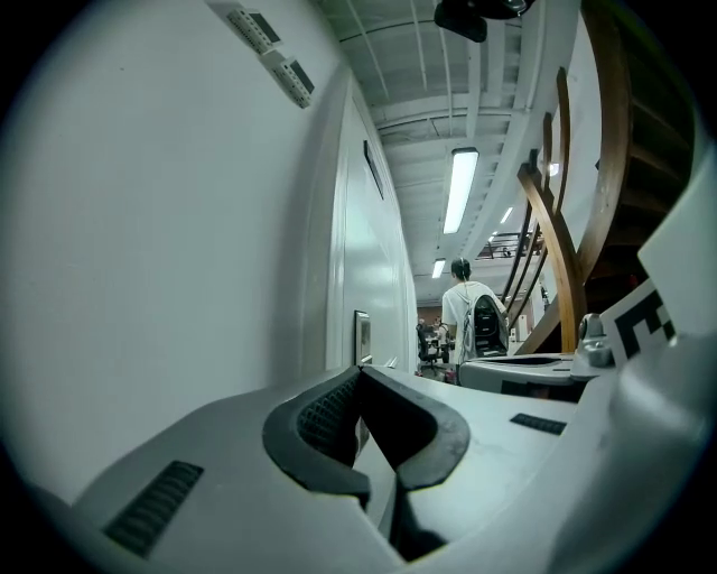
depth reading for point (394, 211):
1.25 m
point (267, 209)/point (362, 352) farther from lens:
point (362, 352)
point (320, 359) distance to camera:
0.18 m
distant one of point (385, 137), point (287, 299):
point (385, 137)
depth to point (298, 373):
0.17 m
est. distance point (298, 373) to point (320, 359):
0.03 m
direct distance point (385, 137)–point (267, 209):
1.61 m
